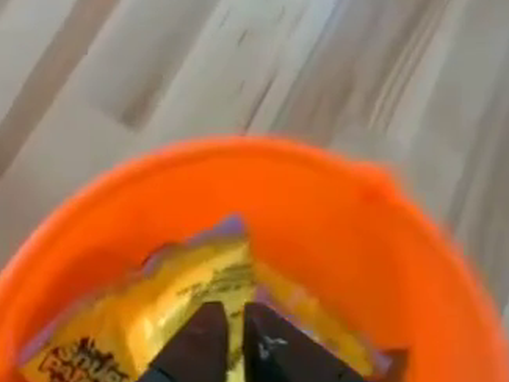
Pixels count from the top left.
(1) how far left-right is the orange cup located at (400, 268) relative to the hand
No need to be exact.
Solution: right by 5 cm
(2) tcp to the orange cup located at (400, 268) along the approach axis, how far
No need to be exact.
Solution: 5 cm
